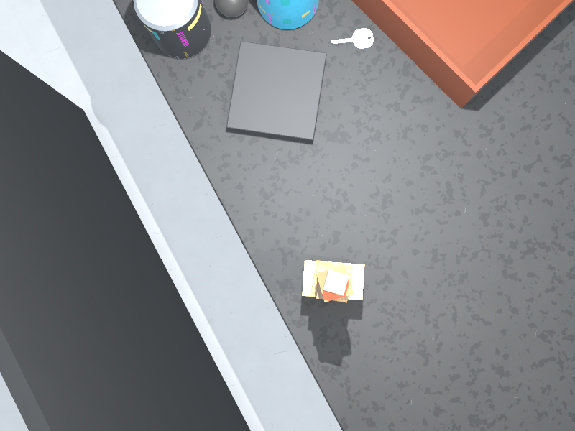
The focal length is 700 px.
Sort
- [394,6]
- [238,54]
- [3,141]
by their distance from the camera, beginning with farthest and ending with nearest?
[3,141], [238,54], [394,6]

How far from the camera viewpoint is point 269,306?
168.1 centimetres

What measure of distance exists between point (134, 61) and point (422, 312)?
1.16 metres

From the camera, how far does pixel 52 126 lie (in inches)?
53.13

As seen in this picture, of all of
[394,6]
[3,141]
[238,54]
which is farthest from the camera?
[3,141]

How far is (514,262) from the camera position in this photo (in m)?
0.86

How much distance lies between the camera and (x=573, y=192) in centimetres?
86.1

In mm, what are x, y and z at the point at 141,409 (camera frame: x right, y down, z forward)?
(-208, 276, 994)

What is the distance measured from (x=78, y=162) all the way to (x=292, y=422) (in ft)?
2.56

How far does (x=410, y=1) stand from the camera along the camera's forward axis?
88.6 cm

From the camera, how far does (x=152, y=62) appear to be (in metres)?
0.89

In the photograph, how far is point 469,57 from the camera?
0.88m

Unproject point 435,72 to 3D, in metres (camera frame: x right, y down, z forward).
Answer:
(0.181, -0.174, 0.849)

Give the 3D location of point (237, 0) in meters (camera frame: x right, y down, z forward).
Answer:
(-0.061, -0.265, 0.856)

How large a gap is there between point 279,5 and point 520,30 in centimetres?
31.0

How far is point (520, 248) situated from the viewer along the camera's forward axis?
33.77 inches

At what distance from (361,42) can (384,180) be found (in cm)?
17.9

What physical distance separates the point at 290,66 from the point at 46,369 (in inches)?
17.89

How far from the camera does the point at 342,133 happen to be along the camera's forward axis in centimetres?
87.7

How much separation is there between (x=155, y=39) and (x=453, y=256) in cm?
44.8

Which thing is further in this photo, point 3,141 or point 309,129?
point 3,141

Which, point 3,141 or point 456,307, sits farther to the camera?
point 3,141

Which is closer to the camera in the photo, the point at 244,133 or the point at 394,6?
the point at 394,6
